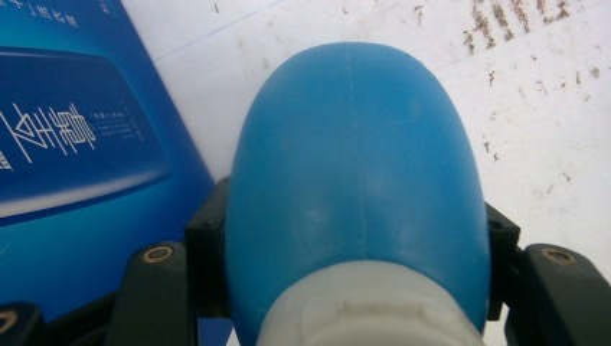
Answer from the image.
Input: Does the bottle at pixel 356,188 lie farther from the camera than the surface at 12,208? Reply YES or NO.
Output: NO
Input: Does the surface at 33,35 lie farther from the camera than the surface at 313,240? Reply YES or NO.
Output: YES
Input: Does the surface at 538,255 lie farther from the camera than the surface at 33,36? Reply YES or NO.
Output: NO
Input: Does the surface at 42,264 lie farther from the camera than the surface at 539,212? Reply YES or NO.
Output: NO
